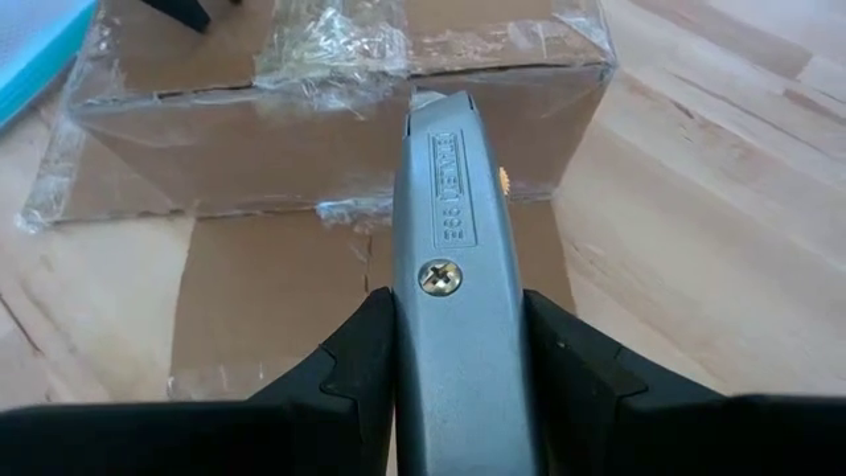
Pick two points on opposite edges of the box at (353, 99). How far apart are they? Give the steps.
True size ≈ 21.1 cm
Edge pixels: (60, 112), (603, 89)
Size in pixels = √((603 - 60)² + (112 - 89)²) = 543 px
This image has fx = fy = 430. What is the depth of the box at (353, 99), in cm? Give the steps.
Distance = focal length · true size / size in pixels = 430 · 21.1 / 543 = 16.7 cm
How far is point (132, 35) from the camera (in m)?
0.176
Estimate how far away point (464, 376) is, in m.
0.079
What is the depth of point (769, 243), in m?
0.222
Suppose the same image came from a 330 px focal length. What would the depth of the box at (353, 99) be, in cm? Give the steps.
Distance = focal length · true size / size in pixels = 330 · 21.1 / 543 = 12.8 cm
